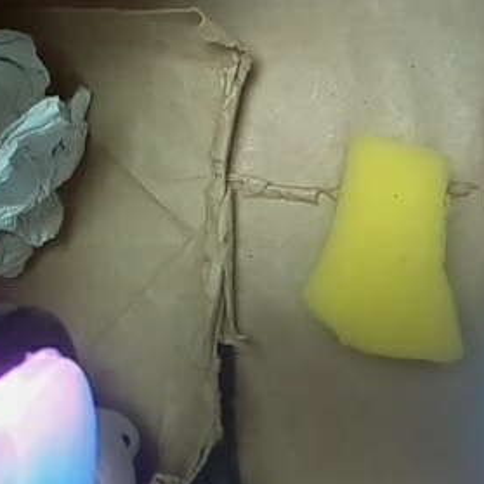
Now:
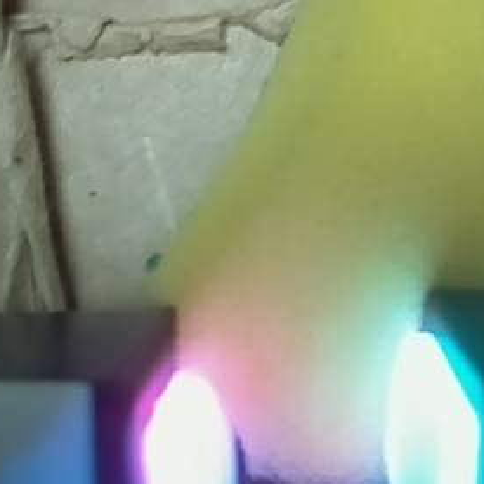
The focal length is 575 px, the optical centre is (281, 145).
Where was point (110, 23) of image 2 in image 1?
[269, 184]
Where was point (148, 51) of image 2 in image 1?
[283, 198]
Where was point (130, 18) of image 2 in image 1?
[278, 182]
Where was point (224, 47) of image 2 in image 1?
[316, 203]
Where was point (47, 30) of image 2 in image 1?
[242, 183]
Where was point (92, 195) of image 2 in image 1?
[250, 256]
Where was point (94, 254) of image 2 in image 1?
[247, 281]
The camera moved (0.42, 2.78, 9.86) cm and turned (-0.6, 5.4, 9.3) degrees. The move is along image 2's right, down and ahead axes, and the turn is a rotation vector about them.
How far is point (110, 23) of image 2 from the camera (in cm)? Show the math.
Match in image 1: (269, 184)
Lens distortion: small
With the camera's turn undone = (269, 184) rotated by (0.6, -5.4, -9.3) degrees = (221, 184)
Disparity in y = 184 - 23 = 161 px
Pixels from centre = 184 - 145 = 39 px
Depth = (focal length * move down - pixels from centre * move ahead) / disparity = (575 * 2.78 - 39 * 9.86) / 161 = (1598.5 - 384.54) / 161 = 1213.96 / 161 = 7.5 cm
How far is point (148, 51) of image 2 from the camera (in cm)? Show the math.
Match in image 1: (283, 198)
Lens distortion: small
With the camera's turn undone = (283, 198) rotated by (0.6, -5.4, -9.3) degrees = (237, 196)
Disparity in y = 196 - 51 = 145 px
Pixels from centre = 196 - 145 = 51 px
Depth = (focal length * move down - pixels from centre * move ahead) / disparity = (575 * 2.78 - 51 * 9.86) / 145 = (1598.5 - 502.86) / 145 = 1095.64 / 145 = 7.6 cm
